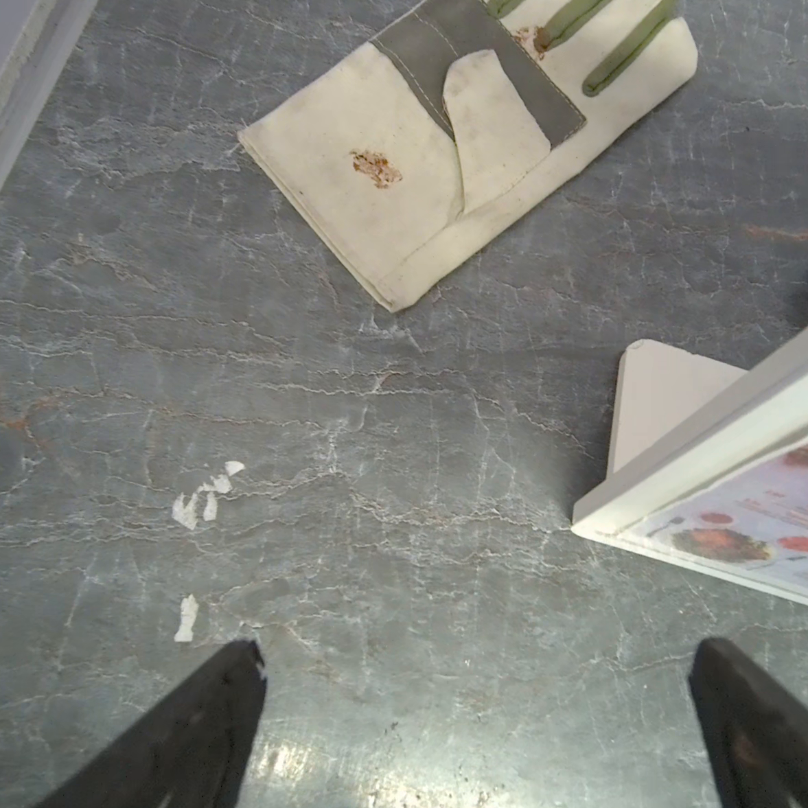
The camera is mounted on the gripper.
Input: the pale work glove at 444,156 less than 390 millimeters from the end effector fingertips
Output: yes
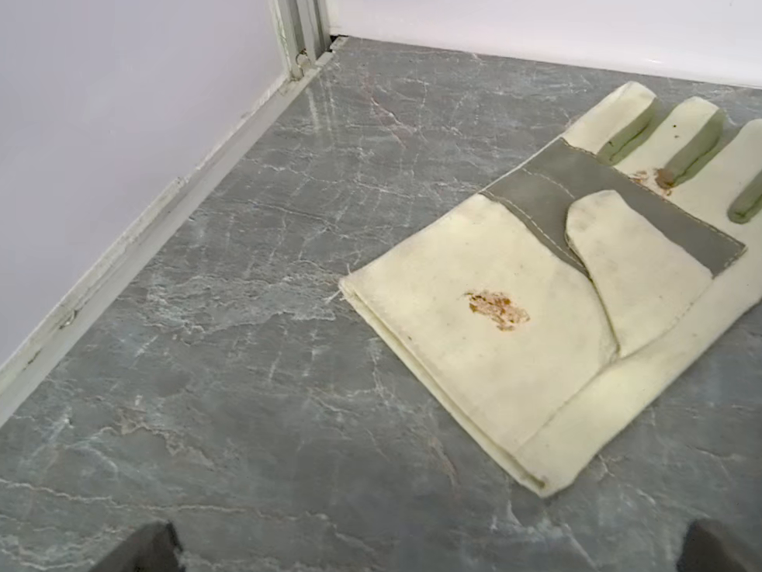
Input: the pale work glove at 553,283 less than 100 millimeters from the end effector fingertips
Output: no
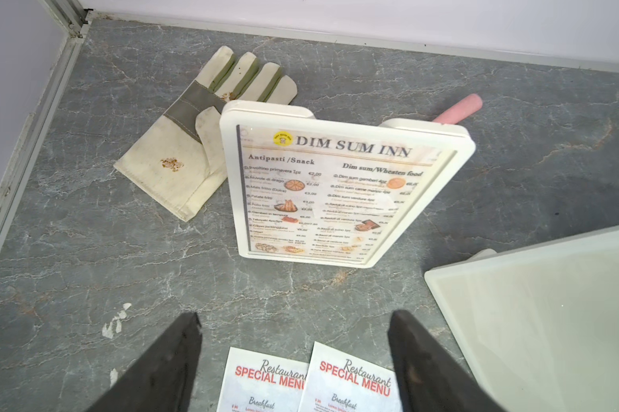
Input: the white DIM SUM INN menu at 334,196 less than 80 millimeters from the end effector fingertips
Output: no
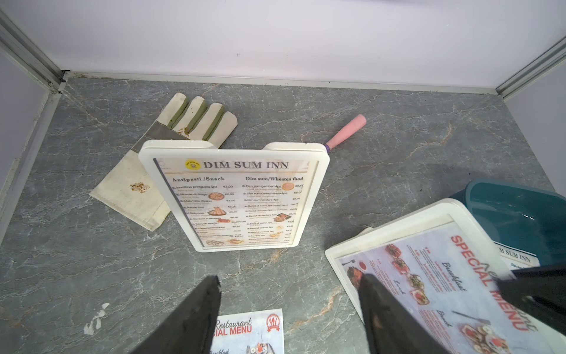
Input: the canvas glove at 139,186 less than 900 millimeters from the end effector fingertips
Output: yes
